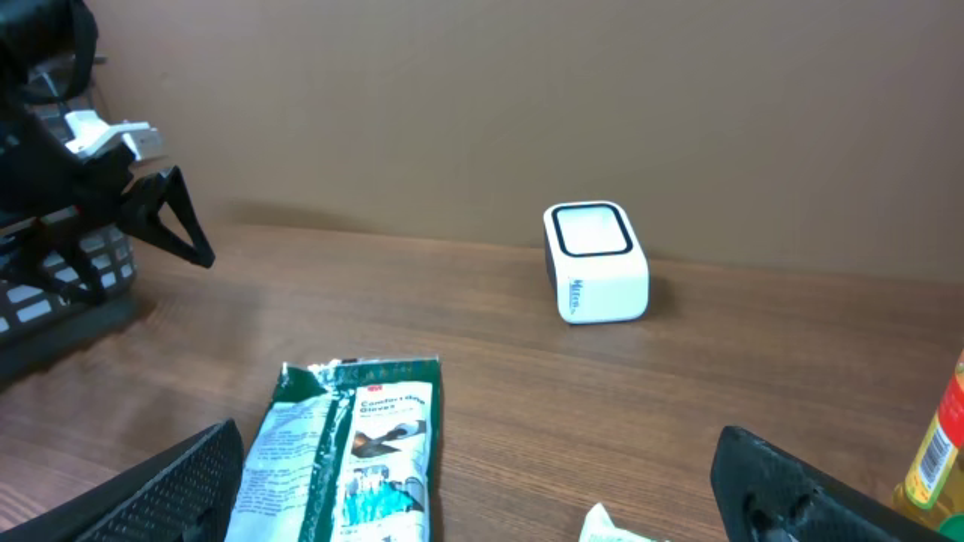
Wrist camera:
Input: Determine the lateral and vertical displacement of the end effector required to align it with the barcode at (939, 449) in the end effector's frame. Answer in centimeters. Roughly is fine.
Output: The in-plane displacement from the gripper axis to the barcode at (939, 449) amounts to 23 centimeters right and 11 centimeters down.
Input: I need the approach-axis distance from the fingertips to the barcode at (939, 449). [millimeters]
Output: Approx. 110 millimeters.
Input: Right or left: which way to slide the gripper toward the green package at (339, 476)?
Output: Easy: left.
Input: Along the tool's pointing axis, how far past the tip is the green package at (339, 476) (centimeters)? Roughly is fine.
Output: Looks like 15 centimeters.
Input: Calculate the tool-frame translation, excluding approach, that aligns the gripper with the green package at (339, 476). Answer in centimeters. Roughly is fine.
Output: The gripper should go 9 centimeters left and 18 centimeters down.
